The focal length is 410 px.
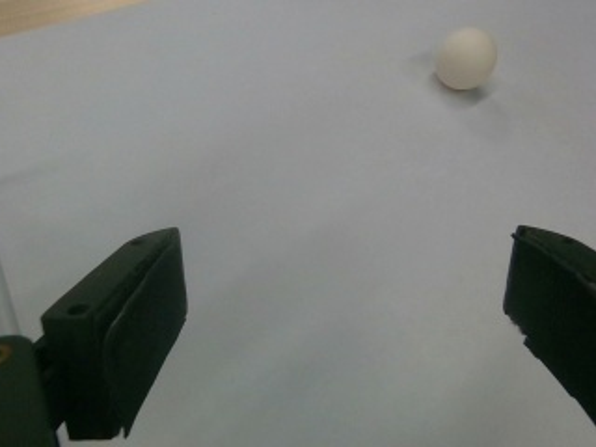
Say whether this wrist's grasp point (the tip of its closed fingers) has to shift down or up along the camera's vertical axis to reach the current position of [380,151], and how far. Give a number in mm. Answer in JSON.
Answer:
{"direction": "up", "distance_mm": 52}

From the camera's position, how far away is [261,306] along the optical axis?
0.190 m

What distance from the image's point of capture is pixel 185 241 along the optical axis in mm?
206

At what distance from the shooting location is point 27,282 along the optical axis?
18.8 centimetres

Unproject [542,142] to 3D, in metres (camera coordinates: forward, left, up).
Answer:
(0.263, -0.163, 0.054)

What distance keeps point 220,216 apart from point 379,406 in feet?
0.391

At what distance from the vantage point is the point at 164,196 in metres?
0.219

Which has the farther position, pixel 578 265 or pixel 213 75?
pixel 213 75

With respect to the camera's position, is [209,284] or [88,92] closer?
[209,284]

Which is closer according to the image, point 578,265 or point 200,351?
point 578,265

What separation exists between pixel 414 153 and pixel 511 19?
0.640 feet

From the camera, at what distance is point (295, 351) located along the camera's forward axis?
181mm

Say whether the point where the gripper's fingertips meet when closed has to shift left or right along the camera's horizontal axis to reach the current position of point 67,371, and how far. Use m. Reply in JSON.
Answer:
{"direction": "left", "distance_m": 0.049}

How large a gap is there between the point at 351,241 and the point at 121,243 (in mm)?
116

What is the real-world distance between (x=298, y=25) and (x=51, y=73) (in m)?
0.175

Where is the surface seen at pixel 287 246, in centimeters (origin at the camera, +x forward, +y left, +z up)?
(20.8, 0.5, -1.2)

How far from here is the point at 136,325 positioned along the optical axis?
0.242 feet

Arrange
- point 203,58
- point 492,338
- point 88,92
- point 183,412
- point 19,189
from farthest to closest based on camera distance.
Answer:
point 203,58
point 88,92
point 19,189
point 492,338
point 183,412

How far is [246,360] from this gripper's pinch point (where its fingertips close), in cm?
8.9

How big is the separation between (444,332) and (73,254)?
182mm

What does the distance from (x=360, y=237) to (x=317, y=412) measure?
3.50 inches

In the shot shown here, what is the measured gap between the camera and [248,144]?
243 millimetres

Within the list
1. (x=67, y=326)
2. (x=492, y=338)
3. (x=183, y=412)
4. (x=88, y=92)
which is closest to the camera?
(x=67, y=326)

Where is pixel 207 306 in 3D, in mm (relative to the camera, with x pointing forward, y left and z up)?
(189, 42, -38)

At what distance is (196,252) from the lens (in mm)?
203

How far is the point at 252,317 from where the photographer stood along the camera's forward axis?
0.615 feet

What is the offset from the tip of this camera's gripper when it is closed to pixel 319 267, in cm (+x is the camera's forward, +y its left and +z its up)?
(9.0, 0.1, -1.4)
